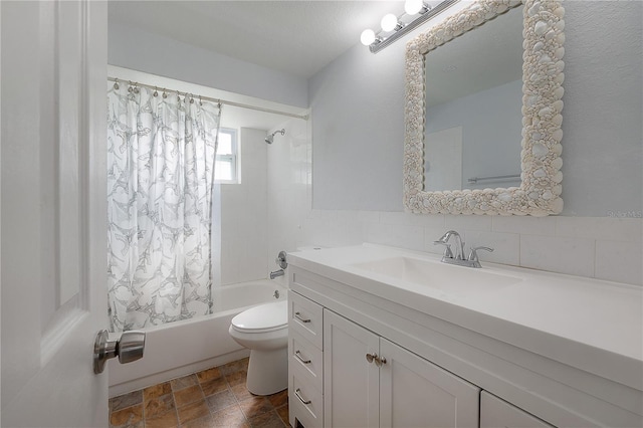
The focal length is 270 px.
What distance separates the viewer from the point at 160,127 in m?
1.90

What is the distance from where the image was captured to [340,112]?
1.98 m

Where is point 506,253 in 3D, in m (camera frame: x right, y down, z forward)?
(0.75, 0.16, 1.09)

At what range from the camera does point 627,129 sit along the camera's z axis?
0.82 m

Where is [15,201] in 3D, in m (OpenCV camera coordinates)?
(-0.25, -0.01, 0.22)

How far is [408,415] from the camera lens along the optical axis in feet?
2.70

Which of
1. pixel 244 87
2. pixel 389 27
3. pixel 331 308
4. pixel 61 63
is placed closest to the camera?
pixel 61 63

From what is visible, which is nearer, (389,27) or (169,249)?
(389,27)

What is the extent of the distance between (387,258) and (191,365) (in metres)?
1.62

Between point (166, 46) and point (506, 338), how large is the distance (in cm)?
231

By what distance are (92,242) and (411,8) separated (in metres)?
1.54

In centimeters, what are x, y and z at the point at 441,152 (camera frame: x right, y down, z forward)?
(59, -30, 133)

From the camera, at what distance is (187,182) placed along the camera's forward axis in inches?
79.0

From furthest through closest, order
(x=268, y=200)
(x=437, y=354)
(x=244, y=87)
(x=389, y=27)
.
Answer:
(x=268, y=200), (x=244, y=87), (x=389, y=27), (x=437, y=354)

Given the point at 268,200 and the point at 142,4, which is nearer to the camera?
the point at 142,4

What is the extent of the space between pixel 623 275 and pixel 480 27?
1077mm

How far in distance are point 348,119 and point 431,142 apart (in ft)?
2.34

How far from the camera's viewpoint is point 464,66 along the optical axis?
125cm

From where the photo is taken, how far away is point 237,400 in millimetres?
1655

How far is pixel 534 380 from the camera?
0.56 m

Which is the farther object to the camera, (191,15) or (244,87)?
(244,87)

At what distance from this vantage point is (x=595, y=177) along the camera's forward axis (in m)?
0.88

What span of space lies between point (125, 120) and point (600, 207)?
96.5 inches
